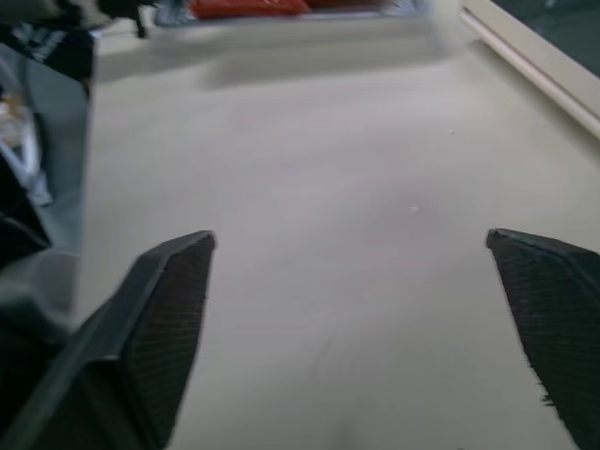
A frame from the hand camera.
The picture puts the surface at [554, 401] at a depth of 75 millimeters.
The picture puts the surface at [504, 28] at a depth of 306 millimeters.
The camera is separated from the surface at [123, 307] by 63 millimeters.
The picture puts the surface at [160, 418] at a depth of 65 millimeters.
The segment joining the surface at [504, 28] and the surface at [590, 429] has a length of 327 millimeters.
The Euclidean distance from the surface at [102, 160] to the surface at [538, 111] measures 319 millimeters.
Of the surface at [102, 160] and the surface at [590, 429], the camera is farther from the surface at [102, 160].
